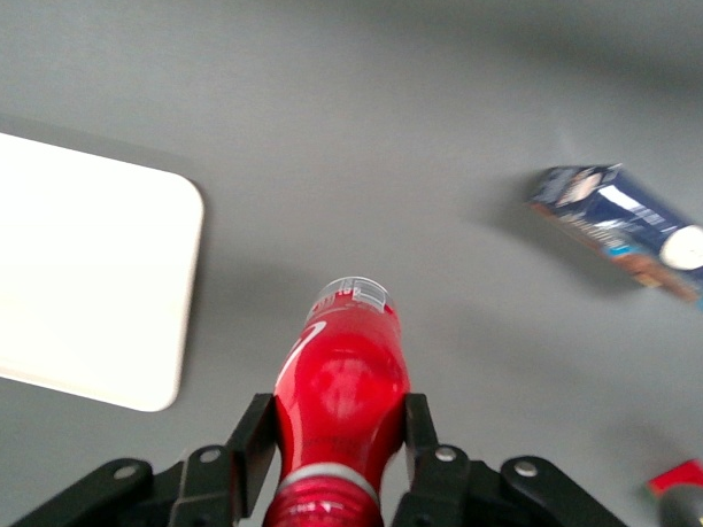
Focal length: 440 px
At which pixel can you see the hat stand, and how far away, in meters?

I don't see any hat stand in this image.

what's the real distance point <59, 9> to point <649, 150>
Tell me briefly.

Close to 0.584 meters.

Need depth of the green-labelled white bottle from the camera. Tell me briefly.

There isn't a green-labelled white bottle in this view.

